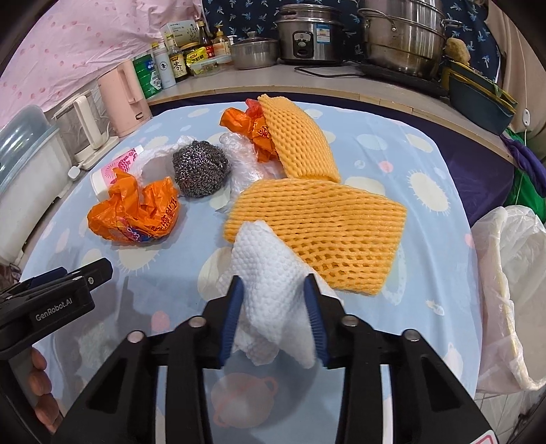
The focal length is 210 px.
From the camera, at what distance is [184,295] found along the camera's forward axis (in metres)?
0.15

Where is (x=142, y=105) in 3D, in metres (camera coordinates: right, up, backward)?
(-0.426, 0.403, -0.498)

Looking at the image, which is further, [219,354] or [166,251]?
[166,251]

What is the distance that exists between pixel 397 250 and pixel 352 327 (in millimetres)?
121

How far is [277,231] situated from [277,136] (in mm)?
94

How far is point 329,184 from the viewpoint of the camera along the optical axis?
15.9 cm

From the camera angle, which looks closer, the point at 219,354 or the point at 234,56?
the point at 219,354

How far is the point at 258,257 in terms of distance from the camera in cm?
11.8

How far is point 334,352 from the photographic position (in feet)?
0.21

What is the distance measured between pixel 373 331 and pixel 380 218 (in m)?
0.09

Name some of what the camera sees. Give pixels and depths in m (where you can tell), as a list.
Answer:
- white bag (511, 273)
- rice cooker (307, 34)
- orange wrapper (248, 126): 0.217 m
- steel scourer (199, 167): 0.191 m
- blue tablecloth (426, 259): 0.155 m
- yellow foam net (324, 225)

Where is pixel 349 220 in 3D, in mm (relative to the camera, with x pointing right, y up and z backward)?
(54, 6, -147)

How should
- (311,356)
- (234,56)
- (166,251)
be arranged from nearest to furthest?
(311,356) → (166,251) → (234,56)

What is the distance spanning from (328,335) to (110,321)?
0.19m

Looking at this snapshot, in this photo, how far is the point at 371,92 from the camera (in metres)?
0.36

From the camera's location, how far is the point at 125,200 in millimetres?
145

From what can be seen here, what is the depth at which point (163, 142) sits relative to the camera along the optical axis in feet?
1.08

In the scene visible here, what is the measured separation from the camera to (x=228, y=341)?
0.242 feet
